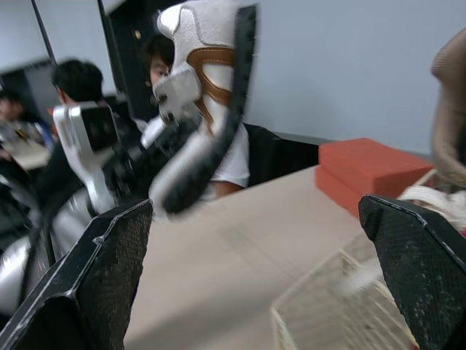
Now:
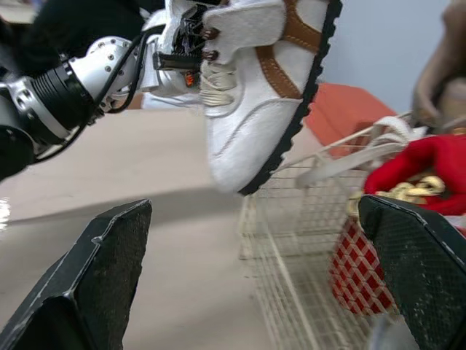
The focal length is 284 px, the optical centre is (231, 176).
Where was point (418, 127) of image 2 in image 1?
[455, 192]
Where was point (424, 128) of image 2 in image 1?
[464, 193]
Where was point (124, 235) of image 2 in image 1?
on the gripper
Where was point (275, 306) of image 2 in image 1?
out of view
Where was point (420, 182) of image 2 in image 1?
out of view
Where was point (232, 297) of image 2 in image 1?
out of view
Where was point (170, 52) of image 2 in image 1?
moved
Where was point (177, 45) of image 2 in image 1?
moved
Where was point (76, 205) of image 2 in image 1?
out of view
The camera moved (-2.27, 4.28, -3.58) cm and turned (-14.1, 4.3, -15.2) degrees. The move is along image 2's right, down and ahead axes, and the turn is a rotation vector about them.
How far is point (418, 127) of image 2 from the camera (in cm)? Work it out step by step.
In image 1: (455, 192)
Lens distortion: too large to triangulate
Depth ≈ 23.0 cm
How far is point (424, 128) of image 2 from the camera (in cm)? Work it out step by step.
In image 1: (464, 193)
Lens distortion: too large to triangulate
Depth ≈ 22.3 cm
